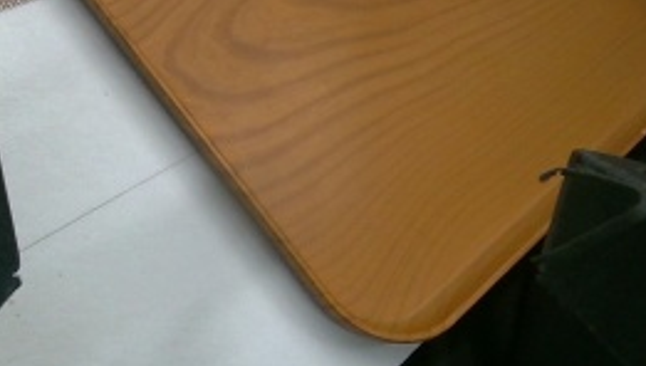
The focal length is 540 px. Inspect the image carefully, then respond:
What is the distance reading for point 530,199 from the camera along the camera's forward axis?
0.822 feet

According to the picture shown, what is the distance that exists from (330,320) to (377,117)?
0.093 m

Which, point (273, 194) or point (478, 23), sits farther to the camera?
point (478, 23)

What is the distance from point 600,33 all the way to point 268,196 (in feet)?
0.760

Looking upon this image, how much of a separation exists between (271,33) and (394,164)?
0.078 meters

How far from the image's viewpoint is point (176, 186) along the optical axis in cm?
19.3

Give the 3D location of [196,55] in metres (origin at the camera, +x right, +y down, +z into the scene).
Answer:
(-0.052, -0.052, 0.218)

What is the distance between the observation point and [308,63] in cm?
23.9

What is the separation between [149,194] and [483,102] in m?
0.164

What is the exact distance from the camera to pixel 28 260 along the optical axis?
0.524 ft

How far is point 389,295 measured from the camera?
0.201 metres

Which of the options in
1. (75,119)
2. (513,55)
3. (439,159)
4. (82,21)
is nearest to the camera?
(75,119)

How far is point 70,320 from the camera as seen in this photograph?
0.514 ft

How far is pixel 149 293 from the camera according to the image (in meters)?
0.170

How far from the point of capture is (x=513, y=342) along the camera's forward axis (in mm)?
250

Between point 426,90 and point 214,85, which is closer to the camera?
point 214,85

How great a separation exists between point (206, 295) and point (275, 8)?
0.448ft

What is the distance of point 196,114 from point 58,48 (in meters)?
0.061

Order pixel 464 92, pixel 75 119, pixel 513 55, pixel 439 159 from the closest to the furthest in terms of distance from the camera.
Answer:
pixel 75 119, pixel 439 159, pixel 464 92, pixel 513 55

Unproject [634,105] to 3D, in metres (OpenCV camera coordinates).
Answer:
(0.160, -0.040, 0.309)

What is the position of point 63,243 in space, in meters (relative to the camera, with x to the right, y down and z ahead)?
(-0.086, 0.020, 0.167)

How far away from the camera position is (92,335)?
15.7 centimetres

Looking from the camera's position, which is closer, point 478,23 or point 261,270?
point 261,270
